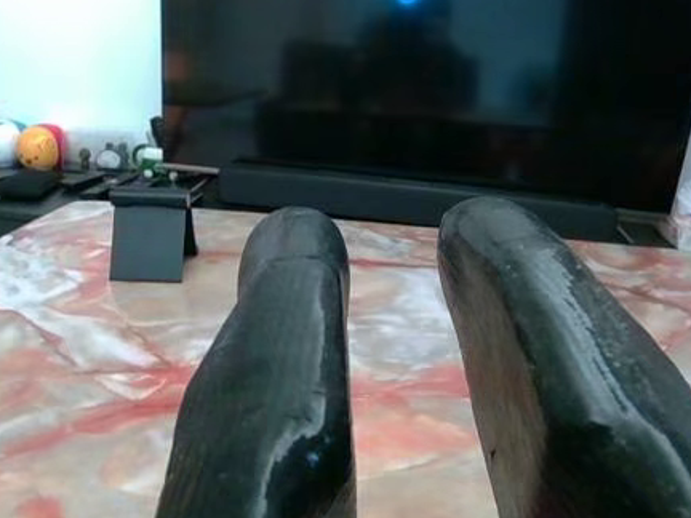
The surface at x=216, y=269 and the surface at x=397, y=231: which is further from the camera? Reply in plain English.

Of the surface at x=216, y=269 and the surface at x=397, y=231, the camera is farther from the surface at x=397, y=231.

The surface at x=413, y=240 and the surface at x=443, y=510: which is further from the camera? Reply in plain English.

Of the surface at x=413, y=240 and the surface at x=443, y=510, the camera is farther from the surface at x=413, y=240.

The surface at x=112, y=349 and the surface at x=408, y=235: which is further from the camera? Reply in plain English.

Of the surface at x=112, y=349 and the surface at x=408, y=235, the camera is farther from the surface at x=408, y=235.

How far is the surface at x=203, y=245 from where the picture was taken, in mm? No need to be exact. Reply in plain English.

From where the picture was taken, the surface at x=203, y=245 is about 656mm away.

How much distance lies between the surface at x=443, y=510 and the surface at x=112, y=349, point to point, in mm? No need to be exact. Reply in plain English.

Between the surface at x=443, y=510 and the surface at x=112, y=349, the distance is 252mm.

